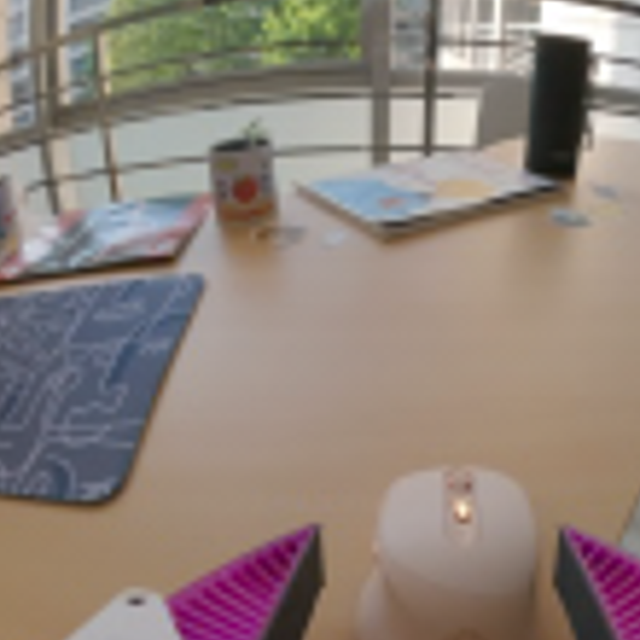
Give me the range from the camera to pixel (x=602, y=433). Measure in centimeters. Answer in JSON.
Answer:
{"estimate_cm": 25.2}
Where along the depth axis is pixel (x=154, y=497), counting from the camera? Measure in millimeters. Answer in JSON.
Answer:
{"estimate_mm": 252}
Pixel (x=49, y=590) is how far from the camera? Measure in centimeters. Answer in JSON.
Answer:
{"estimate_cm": 20.2}
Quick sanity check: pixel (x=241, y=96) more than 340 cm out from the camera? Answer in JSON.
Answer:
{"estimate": false}
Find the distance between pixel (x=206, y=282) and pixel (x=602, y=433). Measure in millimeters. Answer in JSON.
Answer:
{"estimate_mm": 341}
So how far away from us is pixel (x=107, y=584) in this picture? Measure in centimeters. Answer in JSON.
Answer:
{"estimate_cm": 20.7}
